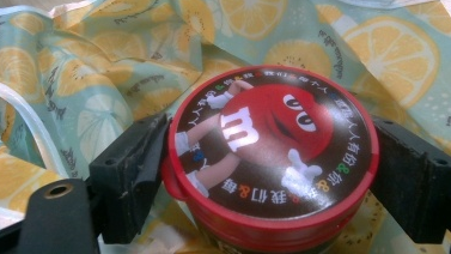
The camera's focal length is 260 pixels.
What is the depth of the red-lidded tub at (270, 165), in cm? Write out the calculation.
Real span ≈ 6.1 cm
Edges: (168, 159), (377, 159)
Span in the image = 377 − 168 = 209 px
Distance = focal length × real span ÷ span in the image = 260 × 6.1 ÷ 209 = 7.6 cm
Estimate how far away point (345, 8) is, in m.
0.148
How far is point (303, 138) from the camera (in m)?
0.079
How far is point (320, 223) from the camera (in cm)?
6.4
